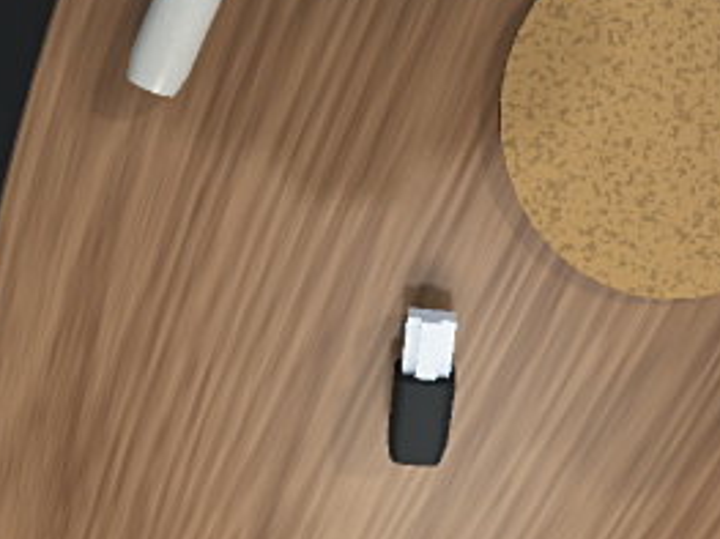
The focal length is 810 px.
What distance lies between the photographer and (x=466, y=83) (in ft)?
0.604

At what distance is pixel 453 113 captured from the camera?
0.187 metres

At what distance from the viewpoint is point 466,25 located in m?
0.180

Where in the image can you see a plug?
(422,389)

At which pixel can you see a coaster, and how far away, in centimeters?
[674,110], 17.8 centimeters

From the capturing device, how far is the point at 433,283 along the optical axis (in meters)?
0.200
